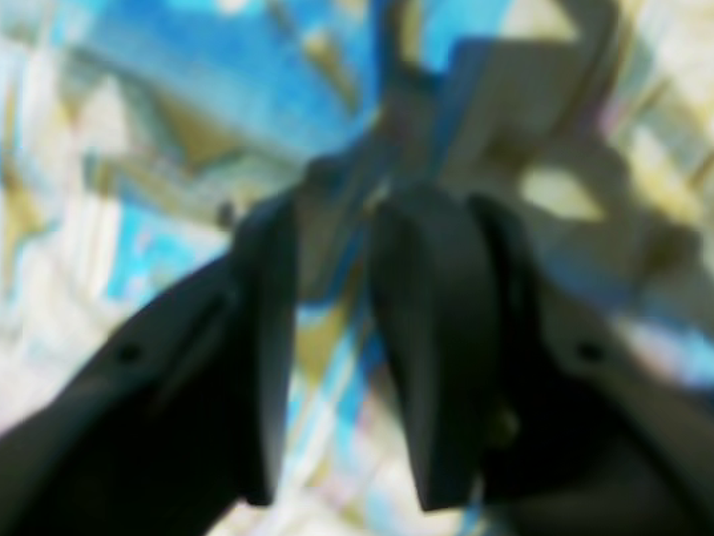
Let me know whether the surface at <395, 484> is farther from the camera than 9 cm. (Y/N)
Y
Let me know whether the surface at <63, 217> is farther from the camera than 9 cm. (Y/N)
Y
Let me know whether the surface at <618, 435> is farther from the camera than 4 cm. (Y/N)
Y
Let me know whether the surface at <696, 381> is farther from the camera than 8 cm. (Y/N)
Y
